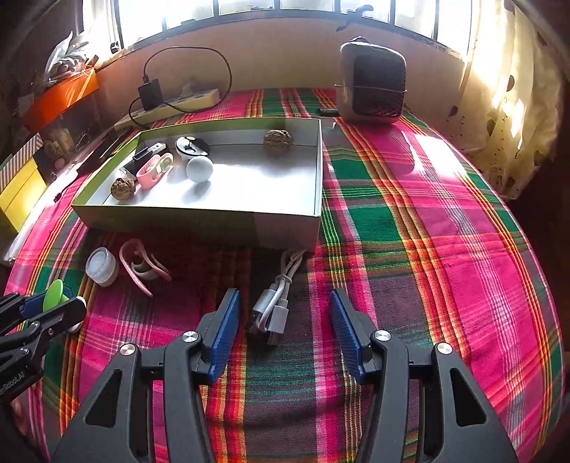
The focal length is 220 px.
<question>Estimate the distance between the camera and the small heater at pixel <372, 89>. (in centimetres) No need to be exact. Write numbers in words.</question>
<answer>Twenty-four centimetres</answer>
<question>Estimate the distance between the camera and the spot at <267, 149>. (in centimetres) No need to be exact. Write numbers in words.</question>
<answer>Twenty-one centimetres</answer>
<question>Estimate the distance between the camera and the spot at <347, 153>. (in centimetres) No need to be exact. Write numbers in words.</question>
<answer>Twenty-three centimetres</answer>
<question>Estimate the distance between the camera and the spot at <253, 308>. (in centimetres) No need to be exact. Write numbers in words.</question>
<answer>Twelve centimetres</answer>
